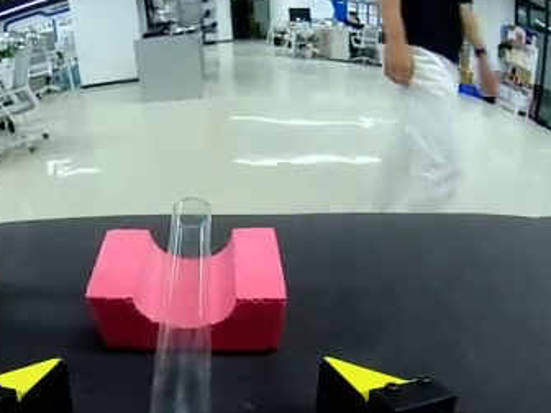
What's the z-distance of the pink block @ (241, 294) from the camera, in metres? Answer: 0.13 metres
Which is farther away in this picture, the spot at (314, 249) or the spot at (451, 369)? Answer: The spot at (314, 249)
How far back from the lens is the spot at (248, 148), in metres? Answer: 2.44 metres
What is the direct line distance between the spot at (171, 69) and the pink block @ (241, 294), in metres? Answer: 3.63 metres
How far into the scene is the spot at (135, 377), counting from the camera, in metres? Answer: 0.13 metres
